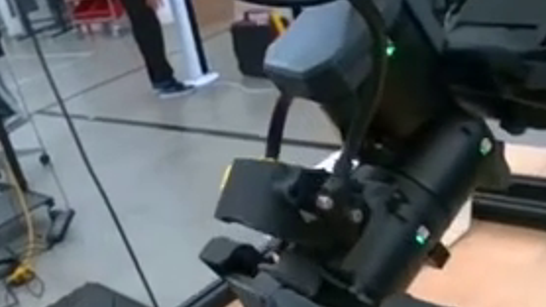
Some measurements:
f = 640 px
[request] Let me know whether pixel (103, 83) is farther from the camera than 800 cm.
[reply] Nope
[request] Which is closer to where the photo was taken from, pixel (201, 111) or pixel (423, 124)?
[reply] Pixel (423, 124)
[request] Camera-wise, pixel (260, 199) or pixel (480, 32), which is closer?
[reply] Pixel (260, 199)
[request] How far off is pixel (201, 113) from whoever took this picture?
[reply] 442 cm
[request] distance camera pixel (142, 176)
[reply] 355 cm
